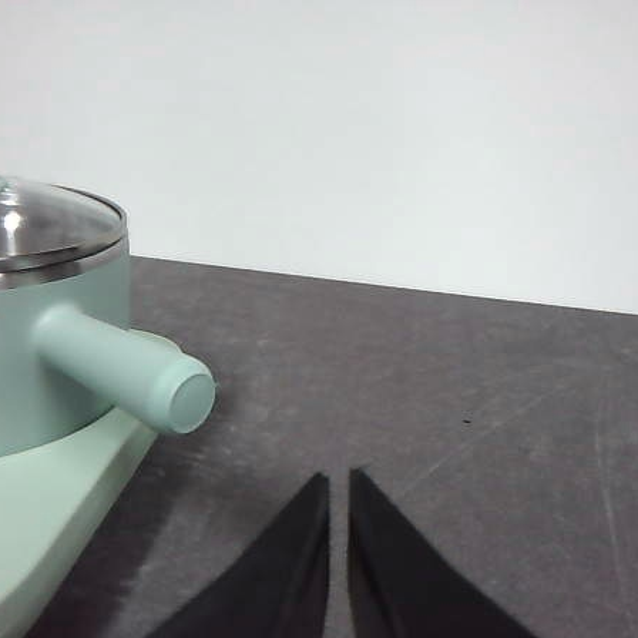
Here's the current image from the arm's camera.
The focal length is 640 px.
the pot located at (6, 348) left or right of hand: left
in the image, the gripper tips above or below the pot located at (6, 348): below
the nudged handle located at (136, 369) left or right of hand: left
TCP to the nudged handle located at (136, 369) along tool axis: 0.123 metres
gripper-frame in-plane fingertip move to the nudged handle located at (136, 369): 0.078 metres to the left; 0.028 metres down
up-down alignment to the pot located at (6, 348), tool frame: 0.030 metres down
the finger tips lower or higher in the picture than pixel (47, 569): higher
